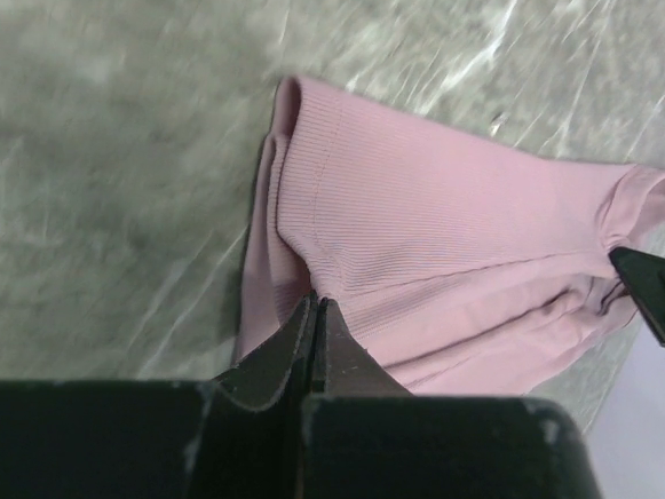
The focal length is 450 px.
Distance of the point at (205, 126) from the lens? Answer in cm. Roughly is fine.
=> I'd say 15cm.
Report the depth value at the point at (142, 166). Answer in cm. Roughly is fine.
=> Maybe 14cm.
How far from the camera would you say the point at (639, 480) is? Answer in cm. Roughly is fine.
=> Roughly 65cm from the viewpoint.
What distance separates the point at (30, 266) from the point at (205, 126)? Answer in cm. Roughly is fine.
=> Around 7cm.
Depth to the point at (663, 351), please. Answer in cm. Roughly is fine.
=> 66cm from the camera.
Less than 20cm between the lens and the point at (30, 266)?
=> Yep
